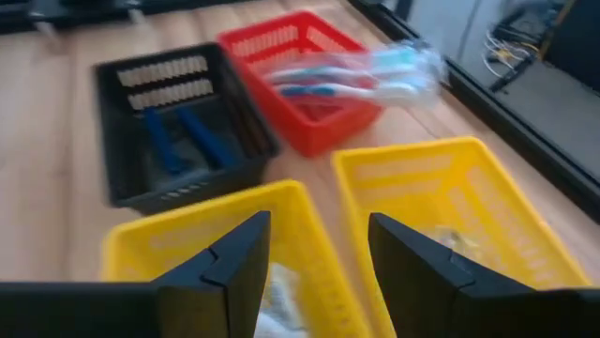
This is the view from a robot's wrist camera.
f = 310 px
If the goal is alignment with the black bin seen at 184,78, is the correct sideways move for the gripper right or left?
Answer:
left
Say left or right: where is the gripper relative to the yellow bin seen at 153,243 in the picture?
Answer:
right
From the yellow bin seen at 153,243, is the black bin seen at 184,78 down or up in the frame?
Answer:
up
